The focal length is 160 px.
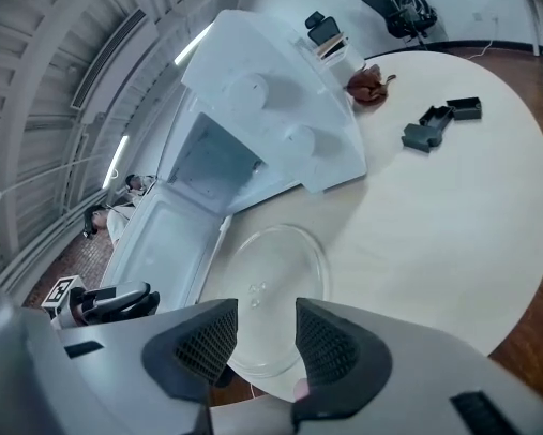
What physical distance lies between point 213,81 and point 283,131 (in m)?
0.097

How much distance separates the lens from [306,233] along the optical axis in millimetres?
260

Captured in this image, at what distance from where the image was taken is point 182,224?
1.404 feet

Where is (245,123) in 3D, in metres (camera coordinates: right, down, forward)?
(-0.031, -0.116, 0.182)

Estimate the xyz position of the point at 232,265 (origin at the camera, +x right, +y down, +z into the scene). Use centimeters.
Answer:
(-9.2, 11.4, 37.0)

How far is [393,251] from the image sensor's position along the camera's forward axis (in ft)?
0.498

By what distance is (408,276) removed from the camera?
12.8 centimetres

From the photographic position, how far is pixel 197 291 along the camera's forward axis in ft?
1.346

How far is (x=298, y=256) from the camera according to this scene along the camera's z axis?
24.7 cm

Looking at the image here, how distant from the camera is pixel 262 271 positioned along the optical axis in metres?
0.287

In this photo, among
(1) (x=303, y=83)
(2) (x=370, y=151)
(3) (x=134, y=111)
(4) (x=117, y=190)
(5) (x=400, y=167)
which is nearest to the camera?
(1) (x=303, y=83)

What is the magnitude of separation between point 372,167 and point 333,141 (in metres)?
0.097

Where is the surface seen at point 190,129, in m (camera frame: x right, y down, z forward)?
(-0.136, -0.151, 0.236)

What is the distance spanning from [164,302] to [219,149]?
0.534 m

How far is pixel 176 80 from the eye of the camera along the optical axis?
104.96 inches

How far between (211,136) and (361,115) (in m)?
0.480

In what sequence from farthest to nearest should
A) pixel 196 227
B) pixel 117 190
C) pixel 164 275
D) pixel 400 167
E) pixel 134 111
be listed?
pixel 117 190 → pixel 134 111 → pixel 196 227 → pixel 164 275 → pixel 400 167

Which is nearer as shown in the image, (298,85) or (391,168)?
(298,85)

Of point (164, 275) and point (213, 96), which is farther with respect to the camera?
point (164, 275)

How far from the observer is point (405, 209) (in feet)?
0.529

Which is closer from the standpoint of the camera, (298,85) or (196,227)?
(298,85)

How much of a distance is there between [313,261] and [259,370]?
179 millimetres

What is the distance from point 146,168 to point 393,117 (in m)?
4.943
